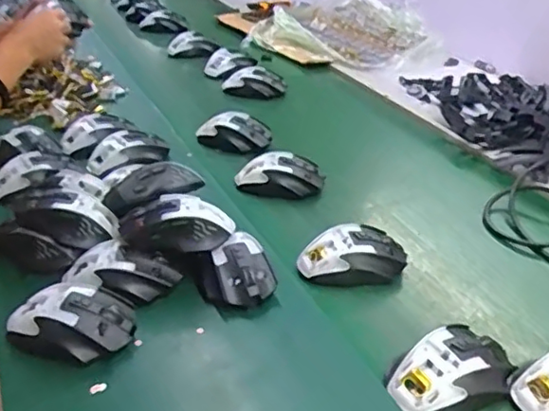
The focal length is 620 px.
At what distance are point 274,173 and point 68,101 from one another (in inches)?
16.74

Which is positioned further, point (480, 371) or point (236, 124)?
point (236, 124)

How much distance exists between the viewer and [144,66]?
4.703ft

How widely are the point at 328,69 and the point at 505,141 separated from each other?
1.349 ft

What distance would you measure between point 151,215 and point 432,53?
852mm

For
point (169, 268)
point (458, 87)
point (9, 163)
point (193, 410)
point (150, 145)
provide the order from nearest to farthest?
1. point (193, 410)
2. point (169, 268)
3. point (9, 163)
4. point (150, 145)
5. point (458, 87)

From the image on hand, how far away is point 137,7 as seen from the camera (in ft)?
4.80

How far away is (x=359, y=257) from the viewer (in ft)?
2.14

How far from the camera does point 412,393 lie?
0.51 meters

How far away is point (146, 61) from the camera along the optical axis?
1438 mm

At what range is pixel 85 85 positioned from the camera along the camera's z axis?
1018mm

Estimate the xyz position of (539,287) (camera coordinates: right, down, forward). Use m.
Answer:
(0.300, 0.093, 0.708)

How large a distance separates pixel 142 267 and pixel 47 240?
118 mm

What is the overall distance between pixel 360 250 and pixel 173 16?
0.97 m

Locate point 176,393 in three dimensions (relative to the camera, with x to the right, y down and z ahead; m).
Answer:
(-0.082, 0.157, 0.511)

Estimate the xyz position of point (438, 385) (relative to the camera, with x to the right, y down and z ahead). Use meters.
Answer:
(0.133, 0.147, 0.505)

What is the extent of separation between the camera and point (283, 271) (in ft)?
2.11

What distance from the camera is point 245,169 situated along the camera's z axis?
0.82m

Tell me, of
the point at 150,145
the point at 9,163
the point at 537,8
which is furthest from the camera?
the point at 537,8

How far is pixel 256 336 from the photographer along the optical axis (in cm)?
57.4

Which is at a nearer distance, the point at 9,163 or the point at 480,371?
the point at 480,371

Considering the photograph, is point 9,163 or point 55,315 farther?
point 9,163

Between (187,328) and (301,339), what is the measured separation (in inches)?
4.29
